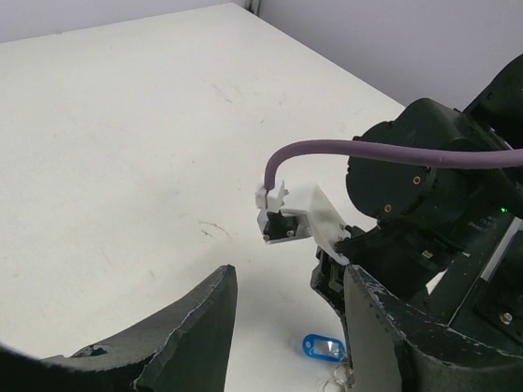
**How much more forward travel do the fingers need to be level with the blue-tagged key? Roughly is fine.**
about 3 inches

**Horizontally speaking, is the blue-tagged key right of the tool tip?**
yes

